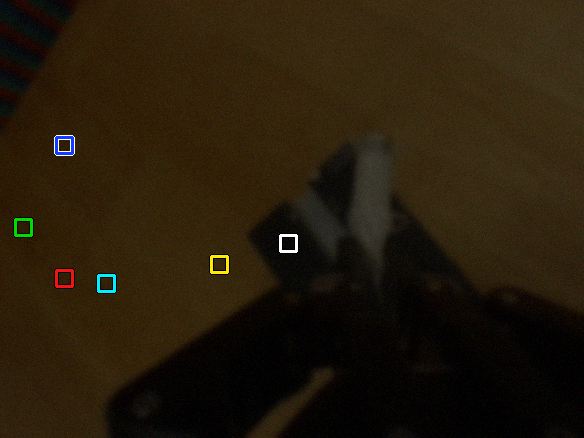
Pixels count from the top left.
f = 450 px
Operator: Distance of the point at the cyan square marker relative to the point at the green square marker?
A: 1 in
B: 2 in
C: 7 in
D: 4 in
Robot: D
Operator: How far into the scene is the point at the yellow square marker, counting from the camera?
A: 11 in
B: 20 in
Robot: A
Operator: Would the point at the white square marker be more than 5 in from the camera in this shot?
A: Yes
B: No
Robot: A
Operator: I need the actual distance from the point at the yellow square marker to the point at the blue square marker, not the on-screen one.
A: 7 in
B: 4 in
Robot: A
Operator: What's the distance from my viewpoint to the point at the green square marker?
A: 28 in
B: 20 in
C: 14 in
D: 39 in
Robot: C
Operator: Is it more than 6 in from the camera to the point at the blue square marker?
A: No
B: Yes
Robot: B
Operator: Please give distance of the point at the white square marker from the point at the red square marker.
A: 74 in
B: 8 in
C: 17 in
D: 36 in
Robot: B
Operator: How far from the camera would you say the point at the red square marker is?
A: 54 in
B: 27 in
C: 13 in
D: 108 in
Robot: C
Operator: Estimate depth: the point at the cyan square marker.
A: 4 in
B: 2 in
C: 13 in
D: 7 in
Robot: C
